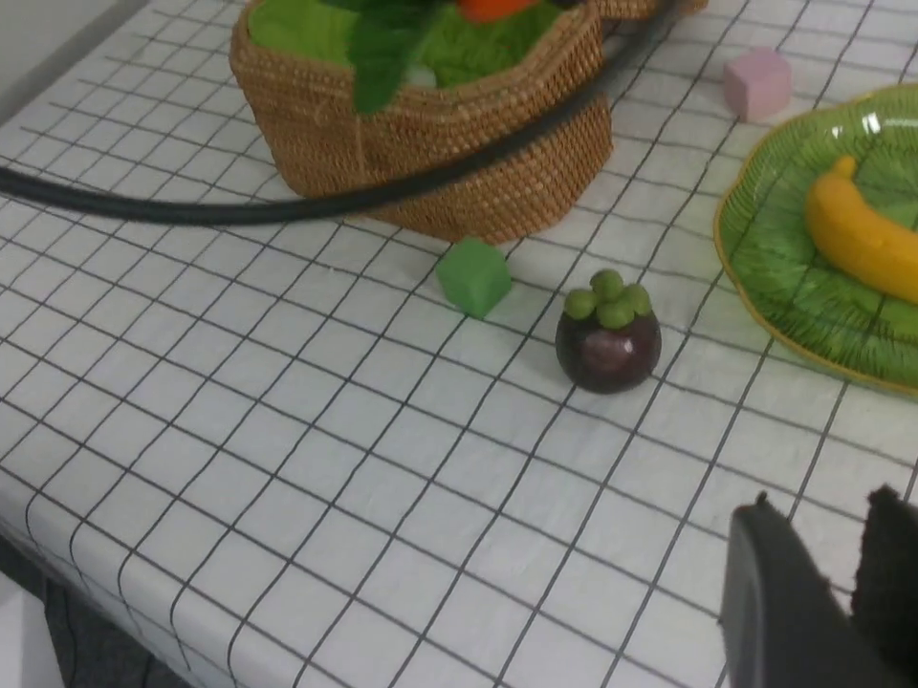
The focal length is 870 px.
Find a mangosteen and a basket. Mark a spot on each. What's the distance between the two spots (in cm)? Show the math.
Mangosteen: pixel (606, 340), depth: about 49.8 cm
Basket: pixel (343, 151), depth: about 62.9 cm
Offset across the image: about 22.2 cm
Depth offset = 62.9 - 49.8 = 13.1 cm
Straight-line distance = sqrt(offset across the image^2 + depth offset^2) = sqrt(22.2^2 + 13.1^2) = 25.8 cm
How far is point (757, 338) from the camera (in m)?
0.53
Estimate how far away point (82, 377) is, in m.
0.65
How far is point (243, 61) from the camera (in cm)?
62.9
